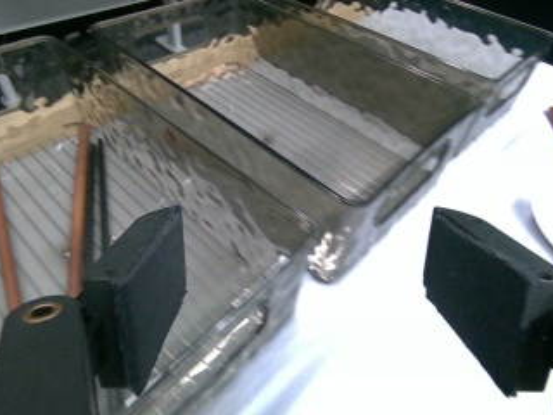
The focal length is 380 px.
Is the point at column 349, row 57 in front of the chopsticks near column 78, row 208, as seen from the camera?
nope
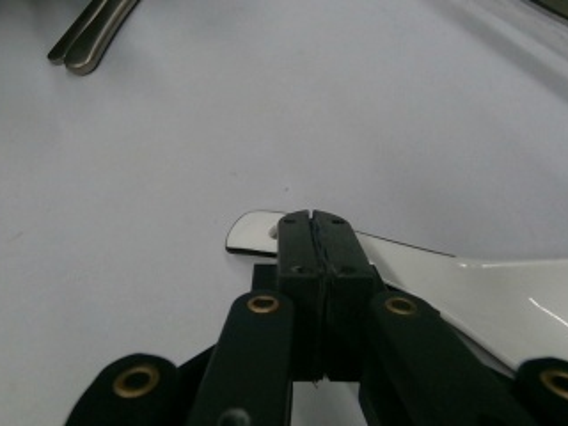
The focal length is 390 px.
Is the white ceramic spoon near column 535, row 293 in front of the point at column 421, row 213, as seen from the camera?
yep
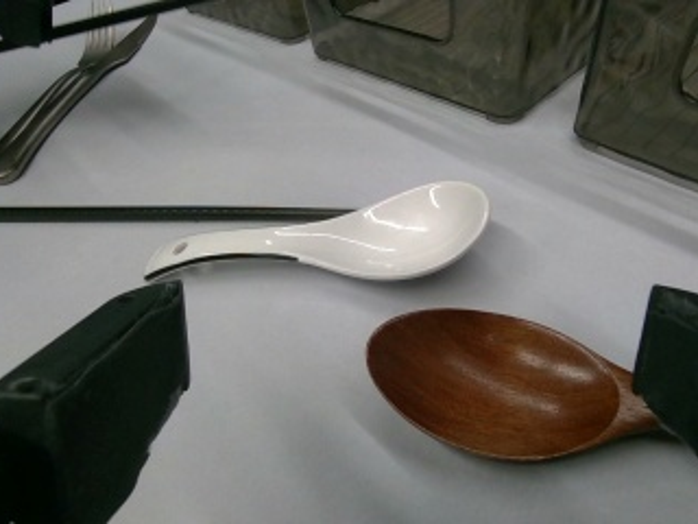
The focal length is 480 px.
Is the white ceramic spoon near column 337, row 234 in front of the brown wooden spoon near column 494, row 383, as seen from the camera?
nope
